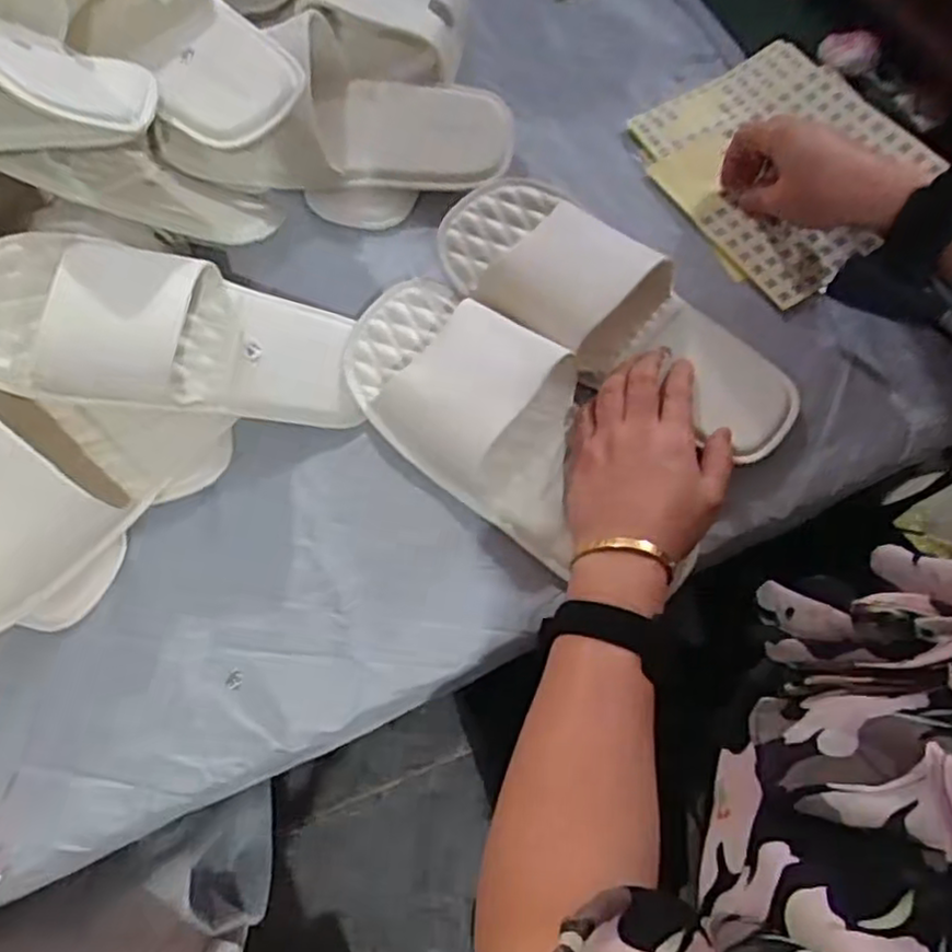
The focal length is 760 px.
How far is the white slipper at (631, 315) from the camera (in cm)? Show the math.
Edges: (459, 200), (787, 435)
Real size across the view ≈ 27.6 cm
Size in the image = √((787 − 459)² + (435 − 200)²) = 403 px
Depth = focal length × real size / size in the image = 760 × 27.6 / 403 = 52.0 cm
